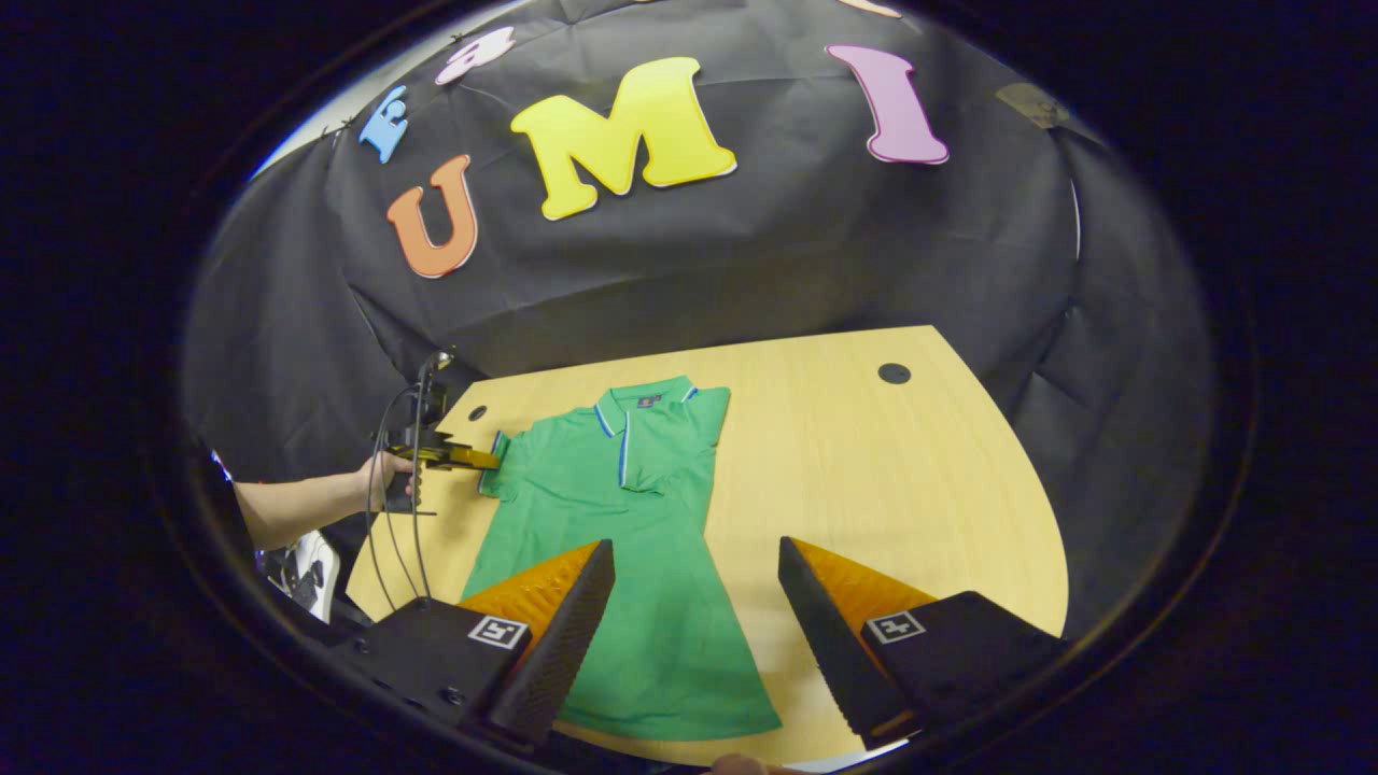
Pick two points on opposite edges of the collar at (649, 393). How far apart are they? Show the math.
True span: about 16.9 cm
Edges: (598, 419), (685, 376)
Span in pixels = sqrt((685 - 598)^2 + (419 - 376)^2) = 97 px
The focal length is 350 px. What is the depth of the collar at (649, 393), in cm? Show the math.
Distance = focal length * true span / span in pixels = 350 * 16.9 / 97 = 61.0 cm
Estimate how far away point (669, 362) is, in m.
0.663
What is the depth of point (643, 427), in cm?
50.9
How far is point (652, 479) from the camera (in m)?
0.423
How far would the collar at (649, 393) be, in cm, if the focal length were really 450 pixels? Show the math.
Distance = focal length * true span / span in pixels = 450 * 16.9 / 97 = 78.4 cm
